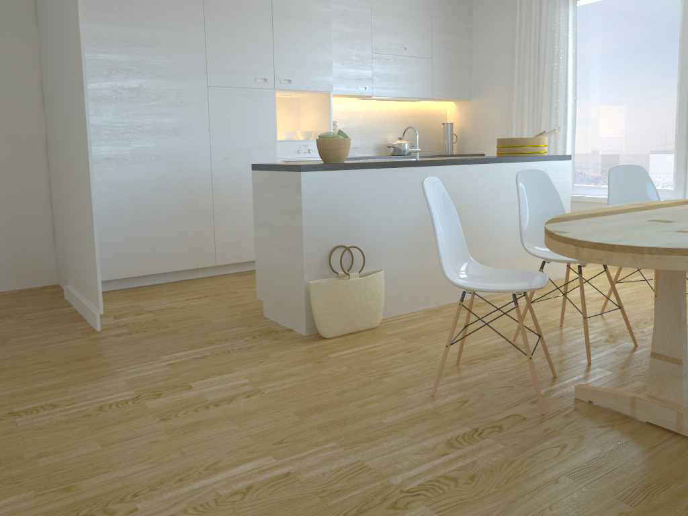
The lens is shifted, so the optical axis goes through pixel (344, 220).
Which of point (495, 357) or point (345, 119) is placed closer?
point (495, 357)

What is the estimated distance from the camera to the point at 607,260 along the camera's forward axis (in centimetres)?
181

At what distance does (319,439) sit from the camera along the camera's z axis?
212 centimetres

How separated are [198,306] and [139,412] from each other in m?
1.66

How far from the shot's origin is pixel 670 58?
16.3ft

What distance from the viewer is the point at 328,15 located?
530cm

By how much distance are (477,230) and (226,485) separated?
2.63 m

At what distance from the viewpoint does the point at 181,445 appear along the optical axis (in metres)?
2.10

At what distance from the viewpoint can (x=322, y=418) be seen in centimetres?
228

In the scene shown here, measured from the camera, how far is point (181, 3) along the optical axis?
4553 mm

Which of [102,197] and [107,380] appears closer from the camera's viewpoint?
[107,380]

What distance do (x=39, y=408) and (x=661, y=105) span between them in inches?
199

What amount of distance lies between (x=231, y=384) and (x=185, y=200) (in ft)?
7.77

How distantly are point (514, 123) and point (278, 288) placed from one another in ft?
12.0

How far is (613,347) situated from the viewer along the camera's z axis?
9.92ft

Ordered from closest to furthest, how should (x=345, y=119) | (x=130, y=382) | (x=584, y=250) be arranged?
1. (x=584, y=250)
2. (x=130, y=382)
3. (x=345, y=119)

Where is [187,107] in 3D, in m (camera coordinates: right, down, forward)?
(-1.23, -0.88, 4.64)

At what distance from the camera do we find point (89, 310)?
11.9ft

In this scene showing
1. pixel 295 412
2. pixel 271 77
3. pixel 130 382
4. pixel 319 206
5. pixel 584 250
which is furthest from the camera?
pixel 271 77

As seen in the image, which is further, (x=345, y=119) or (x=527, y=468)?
(x=345, y=119)

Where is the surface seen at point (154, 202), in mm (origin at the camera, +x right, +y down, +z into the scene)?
(-1451, -137, 4562)

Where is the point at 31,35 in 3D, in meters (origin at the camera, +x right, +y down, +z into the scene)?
(-2.38, -1.41, 4.53)

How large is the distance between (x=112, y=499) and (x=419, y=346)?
1.72 metres
